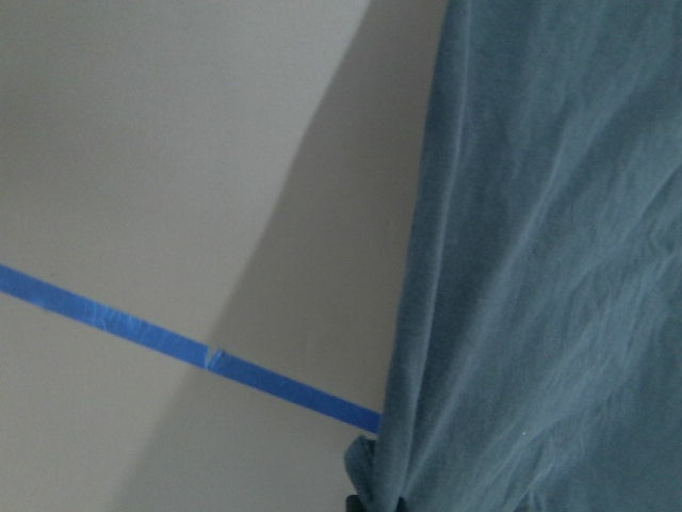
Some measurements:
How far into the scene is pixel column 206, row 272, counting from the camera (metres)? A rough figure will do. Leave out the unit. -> 0.22
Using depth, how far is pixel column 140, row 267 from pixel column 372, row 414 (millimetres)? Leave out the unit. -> 126
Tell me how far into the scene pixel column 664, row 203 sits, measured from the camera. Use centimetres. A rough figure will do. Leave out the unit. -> 26
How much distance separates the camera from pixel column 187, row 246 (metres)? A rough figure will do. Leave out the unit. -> 0.21
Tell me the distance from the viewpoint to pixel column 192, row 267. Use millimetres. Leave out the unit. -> 215
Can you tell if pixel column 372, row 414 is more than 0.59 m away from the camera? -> No
